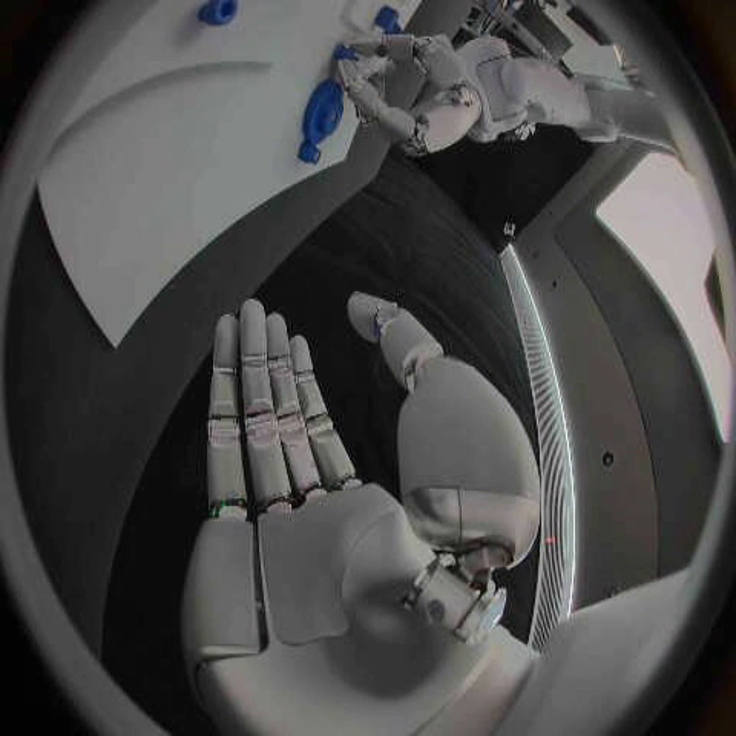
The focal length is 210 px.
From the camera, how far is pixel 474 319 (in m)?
1.352

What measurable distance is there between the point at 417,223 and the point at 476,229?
1381mm

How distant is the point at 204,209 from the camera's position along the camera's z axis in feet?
0.354

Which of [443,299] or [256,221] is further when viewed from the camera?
[443,299]

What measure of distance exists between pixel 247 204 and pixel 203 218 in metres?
0.055

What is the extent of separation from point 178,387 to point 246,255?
0.154 metres

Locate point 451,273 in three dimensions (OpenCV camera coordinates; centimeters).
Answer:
(68.2, -57.8, 143.7)

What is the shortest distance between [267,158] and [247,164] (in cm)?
2.7

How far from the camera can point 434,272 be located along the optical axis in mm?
1324

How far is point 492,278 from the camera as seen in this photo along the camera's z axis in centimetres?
190.6

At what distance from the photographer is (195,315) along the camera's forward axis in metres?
0.172

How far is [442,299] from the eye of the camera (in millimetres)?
1239

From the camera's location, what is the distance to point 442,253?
1.494m

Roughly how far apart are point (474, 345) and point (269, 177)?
1.351m

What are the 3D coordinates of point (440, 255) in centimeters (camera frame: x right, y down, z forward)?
(61.6, -71.2, 147.1)

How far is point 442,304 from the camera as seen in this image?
1219mm

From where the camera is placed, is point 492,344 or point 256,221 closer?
point 256,221

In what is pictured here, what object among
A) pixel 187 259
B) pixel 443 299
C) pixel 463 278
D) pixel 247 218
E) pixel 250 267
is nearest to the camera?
pixel 187 259

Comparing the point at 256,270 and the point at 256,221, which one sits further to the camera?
the point at 256,270

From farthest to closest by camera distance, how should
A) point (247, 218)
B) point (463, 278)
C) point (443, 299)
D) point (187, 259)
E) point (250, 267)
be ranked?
point (463, 278)
point (443, 299)
point (250, 267)
point (247, 218)
point (187, 259)

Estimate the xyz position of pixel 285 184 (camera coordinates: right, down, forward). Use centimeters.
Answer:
(-9.0, -17.1, 19.4)

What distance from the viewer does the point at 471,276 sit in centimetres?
160.6

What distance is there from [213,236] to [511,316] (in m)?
2.361
